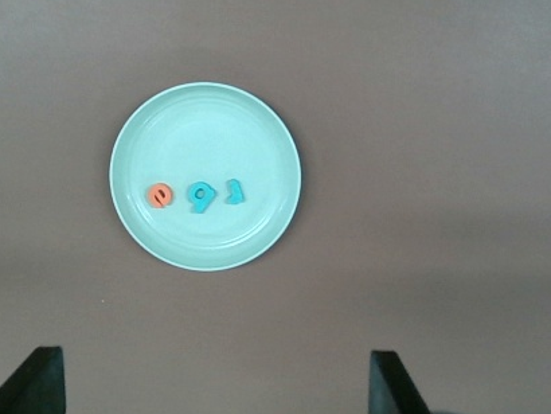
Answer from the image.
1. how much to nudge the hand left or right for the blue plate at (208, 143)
left: 0.036 meters
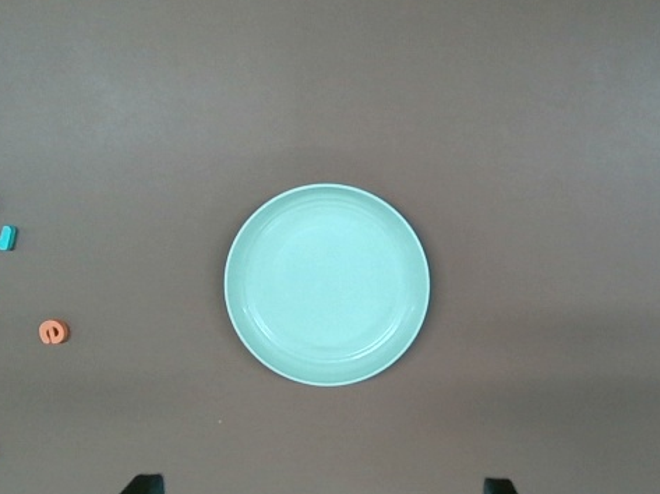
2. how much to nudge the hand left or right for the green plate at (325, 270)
left: 0.025 meters
